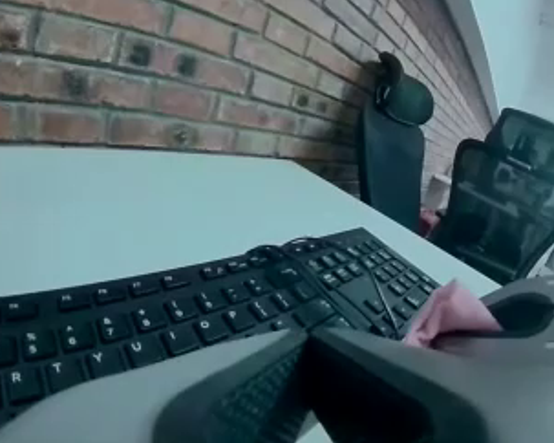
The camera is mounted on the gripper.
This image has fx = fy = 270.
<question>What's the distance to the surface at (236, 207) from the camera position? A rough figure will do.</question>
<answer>approx. 36 cm</answer>
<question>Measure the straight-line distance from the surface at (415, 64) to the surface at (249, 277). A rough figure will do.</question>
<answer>approx. 103 cm</answer>
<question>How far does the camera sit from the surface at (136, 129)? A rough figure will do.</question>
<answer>approx. 41 cm</answer>
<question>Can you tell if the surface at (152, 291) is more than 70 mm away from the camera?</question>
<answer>yes</answer>
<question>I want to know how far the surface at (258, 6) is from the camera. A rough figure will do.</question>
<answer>approx. 41 cm</answer>
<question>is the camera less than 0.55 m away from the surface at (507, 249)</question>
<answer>no</answer>
